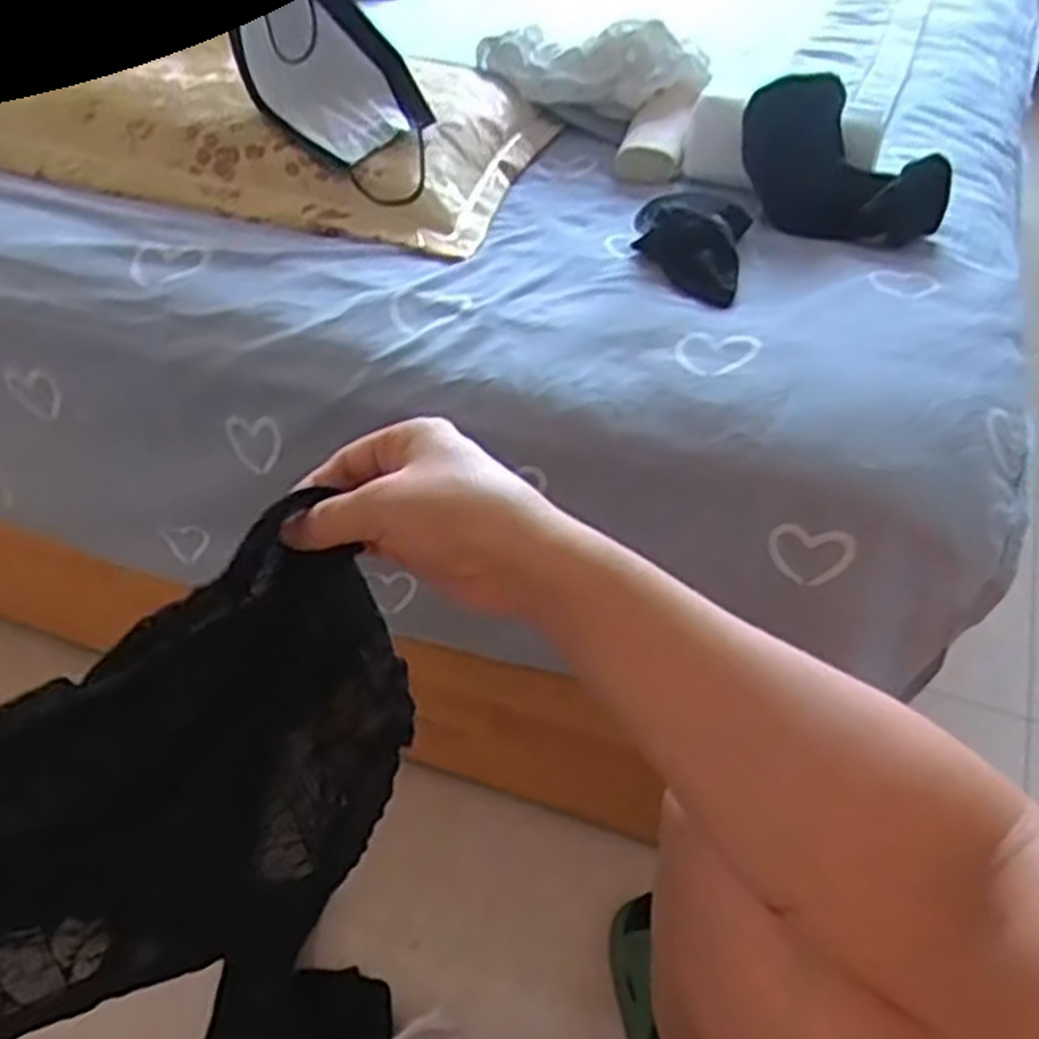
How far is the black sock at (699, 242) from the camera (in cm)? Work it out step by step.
Edge pixels: (633, 223), (739, 258)
Physical size ~ 7.4 cm
Size in the image = sqrt((739 - 633)**2 + (258 - 223)**2) = 112 px
Focal length ~ 910 px
Depth = focal length * physical size / size in the image = 910 * 7.4 / 112 = 60.1 cm
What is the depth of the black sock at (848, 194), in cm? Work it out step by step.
Edge pixels: (742, 164), (951, 166)
Physical size ~ 14.8 cm
Size in the image = sqrt((951 - 742)**2 + (166 - 164)**2) = 209 px
Depth = focal length * physical size / size in the image = 910 * 14.8 / 209 = 64.4 cm
